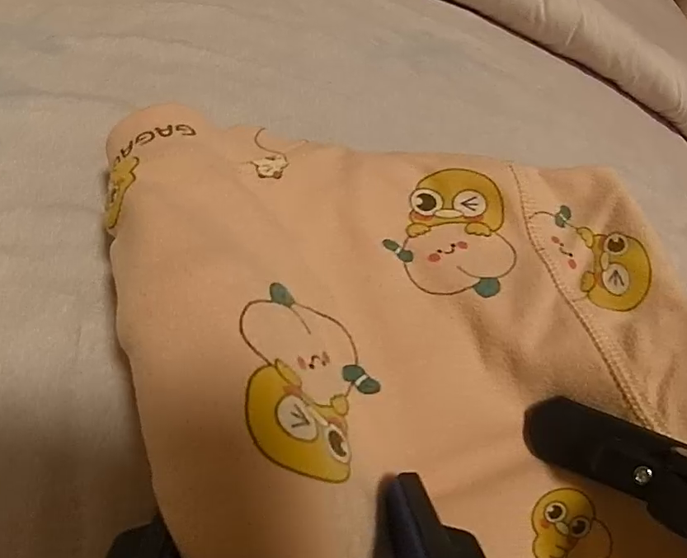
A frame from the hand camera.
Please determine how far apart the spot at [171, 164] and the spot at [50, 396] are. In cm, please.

7.1cm

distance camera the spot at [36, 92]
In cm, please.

17.4cm

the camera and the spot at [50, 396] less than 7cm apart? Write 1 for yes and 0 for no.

0

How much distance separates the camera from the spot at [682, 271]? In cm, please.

27.7cm

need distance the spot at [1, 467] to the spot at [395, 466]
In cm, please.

9.7cm

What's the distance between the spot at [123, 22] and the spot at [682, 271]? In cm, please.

35.2cm

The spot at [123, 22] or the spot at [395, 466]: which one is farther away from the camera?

the spot at [123, 22]

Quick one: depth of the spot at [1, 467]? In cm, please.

9.5cm

